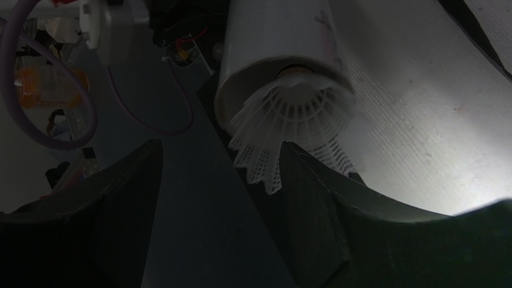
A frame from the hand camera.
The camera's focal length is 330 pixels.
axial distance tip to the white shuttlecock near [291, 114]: 2 centimetres
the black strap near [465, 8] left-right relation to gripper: right
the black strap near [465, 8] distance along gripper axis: 19 centimetres
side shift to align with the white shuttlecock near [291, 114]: 4 centimetres right
